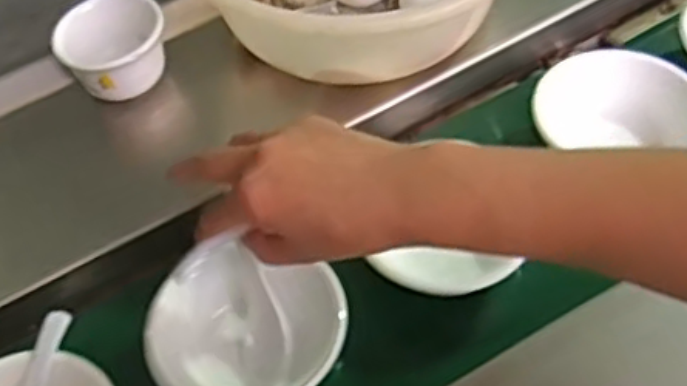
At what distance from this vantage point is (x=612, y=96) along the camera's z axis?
588mm

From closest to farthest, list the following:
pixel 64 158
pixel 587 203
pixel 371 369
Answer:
pixel 587 203, pixel 371 369, pixel 64 158

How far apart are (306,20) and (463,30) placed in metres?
0.136

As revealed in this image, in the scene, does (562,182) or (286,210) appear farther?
(286,210)

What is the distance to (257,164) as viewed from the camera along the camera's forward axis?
428mm

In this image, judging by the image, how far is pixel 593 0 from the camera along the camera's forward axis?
2.157 feet

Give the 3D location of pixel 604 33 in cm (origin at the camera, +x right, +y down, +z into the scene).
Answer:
(20.4, -12.6, 68.0)

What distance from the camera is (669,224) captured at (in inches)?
13.94

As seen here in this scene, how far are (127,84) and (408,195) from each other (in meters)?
0.286

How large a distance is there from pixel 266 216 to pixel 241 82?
0.870 ft

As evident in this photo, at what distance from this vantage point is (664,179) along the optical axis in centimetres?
35.4

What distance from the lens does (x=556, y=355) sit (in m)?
0.519

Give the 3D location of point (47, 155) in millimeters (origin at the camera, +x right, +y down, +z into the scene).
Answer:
(-216, -28, 625)

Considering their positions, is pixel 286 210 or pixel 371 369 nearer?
pixel 286 210

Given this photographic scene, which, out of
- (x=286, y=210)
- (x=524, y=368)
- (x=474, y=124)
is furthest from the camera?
(x=474, y=124)

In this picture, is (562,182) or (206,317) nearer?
(562,182)

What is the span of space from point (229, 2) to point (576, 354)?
0.300m

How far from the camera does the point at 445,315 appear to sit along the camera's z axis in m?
0.559

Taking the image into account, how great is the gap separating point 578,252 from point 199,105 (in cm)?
38.4

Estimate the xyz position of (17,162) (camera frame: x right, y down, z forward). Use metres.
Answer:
(-0.236, -0.022, 0.619)

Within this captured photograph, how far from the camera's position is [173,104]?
667 mm

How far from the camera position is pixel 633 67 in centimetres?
58.7

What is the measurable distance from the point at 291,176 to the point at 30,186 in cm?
28.4
